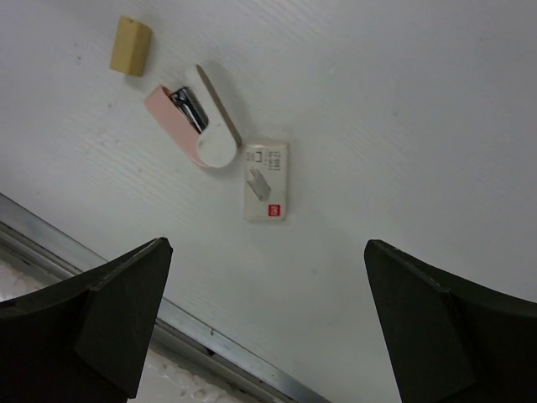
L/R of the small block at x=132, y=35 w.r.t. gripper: left
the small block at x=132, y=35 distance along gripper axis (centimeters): 12.1
